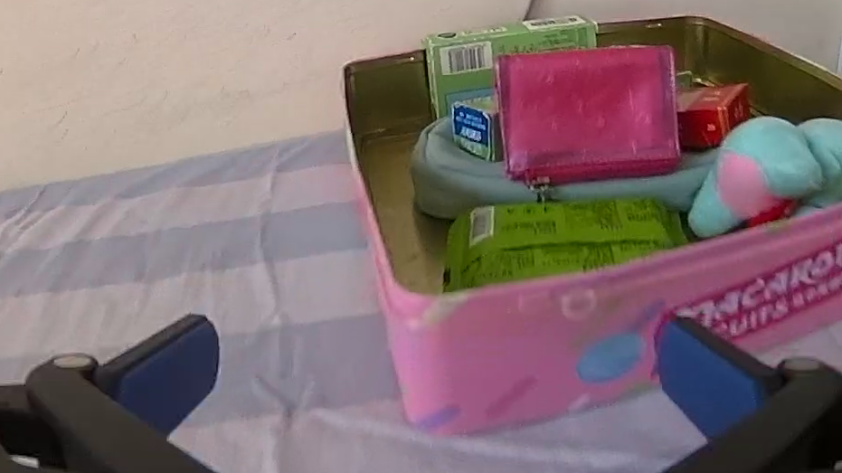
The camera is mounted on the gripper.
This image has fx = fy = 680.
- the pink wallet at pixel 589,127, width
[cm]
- Approx. 9.3 cm
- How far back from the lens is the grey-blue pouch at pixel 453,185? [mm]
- Approx. 362 mm
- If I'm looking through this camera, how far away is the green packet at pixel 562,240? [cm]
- Approx. 30.8 cm
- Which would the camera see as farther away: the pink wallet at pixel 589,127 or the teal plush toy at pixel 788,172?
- The pink wallet
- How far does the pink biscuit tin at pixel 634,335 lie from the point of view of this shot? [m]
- Approx. 0.236 m
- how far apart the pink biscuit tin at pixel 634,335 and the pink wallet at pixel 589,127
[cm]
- Approx. 13.3 cm
